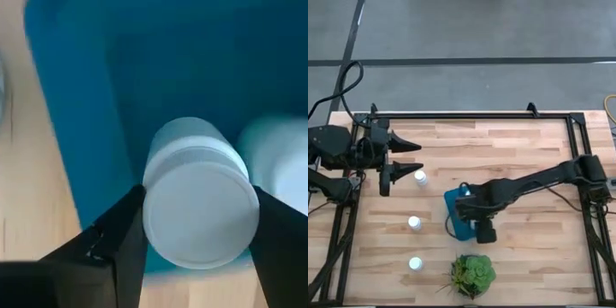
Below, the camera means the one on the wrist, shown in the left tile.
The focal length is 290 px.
does the cap at (157, 187) sit closer to the lens than the spot at pixel (98, 34) does
Answer:
yep
the spot at pixel (191, 156) or the spot at pixel (15, 153) nearer to camera
Answer:
Pretty sure it's the spot at pixel (191, 156).
Please compute the straight-line distance between the cap at (157, 187) and the spot at pixel (296, 212). Use cm.
Answer:
4 cm
Check whether the spot at pixel (4, 207) lies at a greater depth than the spot at pixel (296, 212).
Answer:
yep
Assess if the spot at pixel (286, 270) is at a larger distance from the camera than the spot at pixel (127, 97).
Answer:
nope
